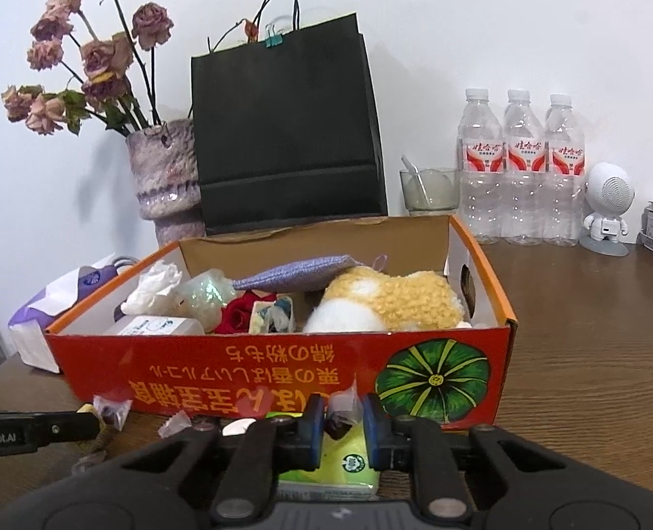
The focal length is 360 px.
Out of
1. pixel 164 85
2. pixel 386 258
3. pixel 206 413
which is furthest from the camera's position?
pixel 164 85

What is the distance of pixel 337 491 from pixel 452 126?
0.507 meters

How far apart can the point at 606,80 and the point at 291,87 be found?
481 millimetres

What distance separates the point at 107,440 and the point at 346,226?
11.89 inches

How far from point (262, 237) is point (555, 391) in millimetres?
329

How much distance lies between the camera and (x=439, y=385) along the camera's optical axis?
0.552 feet

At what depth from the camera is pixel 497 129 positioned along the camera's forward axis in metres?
0.436

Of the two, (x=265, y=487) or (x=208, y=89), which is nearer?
(x=265, y=487)

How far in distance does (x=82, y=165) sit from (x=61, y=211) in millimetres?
166

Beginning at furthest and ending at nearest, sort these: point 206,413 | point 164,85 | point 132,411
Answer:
point 164,85 > point 132,411 > point 206,413

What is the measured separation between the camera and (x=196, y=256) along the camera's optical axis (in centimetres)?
43.3

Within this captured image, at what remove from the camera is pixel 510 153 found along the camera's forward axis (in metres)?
0.433

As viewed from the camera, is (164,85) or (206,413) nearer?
(206,413)

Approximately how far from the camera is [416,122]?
506 mm

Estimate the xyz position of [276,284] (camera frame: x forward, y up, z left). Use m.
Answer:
(0.275, -0.015, 0.038)

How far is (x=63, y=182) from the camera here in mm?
732

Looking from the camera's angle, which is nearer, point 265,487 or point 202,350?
point 265,487

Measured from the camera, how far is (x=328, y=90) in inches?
16.31

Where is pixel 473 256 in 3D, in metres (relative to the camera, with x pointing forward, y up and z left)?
(0.252, 0.009, -0.108)

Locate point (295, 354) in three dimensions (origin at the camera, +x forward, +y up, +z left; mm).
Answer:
(176, -44, 15)

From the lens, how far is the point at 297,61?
0.418 meters

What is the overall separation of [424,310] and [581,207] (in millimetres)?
388

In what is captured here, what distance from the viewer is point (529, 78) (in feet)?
1.405
